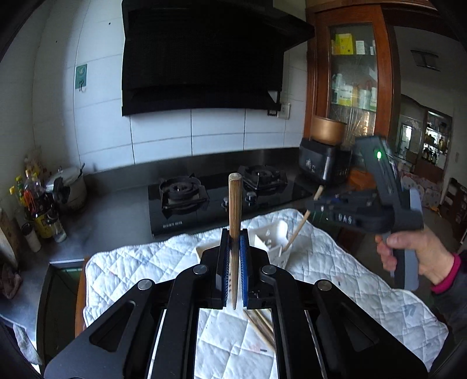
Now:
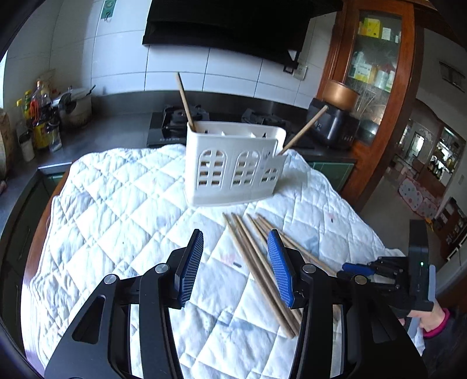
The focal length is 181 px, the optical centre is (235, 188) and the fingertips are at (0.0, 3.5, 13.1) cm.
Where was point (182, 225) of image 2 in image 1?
[211, 327]
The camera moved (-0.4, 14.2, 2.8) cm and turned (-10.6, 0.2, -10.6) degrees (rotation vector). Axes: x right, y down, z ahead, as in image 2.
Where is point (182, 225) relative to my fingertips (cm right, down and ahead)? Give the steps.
Same point in image 1: (211, 327)
Lens distortion: too large to triangulate
Estimated depth ≈ 28.7 cm
Right of the camera ≈ -8.9 cm
Down from the camera ≈ 6.1 cm
Offset = (right, down, depth) − fingertips = (-8.9, 6.1, 28.7) − (0.0, 3.5, 13.1) = (-8.9, 2.6, 15.6) cm
Is that point where the fingertips would close? no
